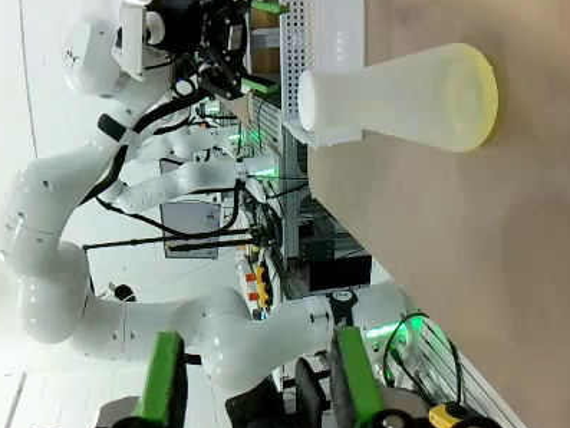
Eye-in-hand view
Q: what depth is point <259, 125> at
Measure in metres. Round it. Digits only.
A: 2.19
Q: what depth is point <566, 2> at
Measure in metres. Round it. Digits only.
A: 0.33
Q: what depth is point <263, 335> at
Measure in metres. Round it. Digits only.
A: 0.90
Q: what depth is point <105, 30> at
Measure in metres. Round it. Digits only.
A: 0.63
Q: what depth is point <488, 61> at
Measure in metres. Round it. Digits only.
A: 0.44
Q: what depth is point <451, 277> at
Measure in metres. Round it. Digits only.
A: 0.56
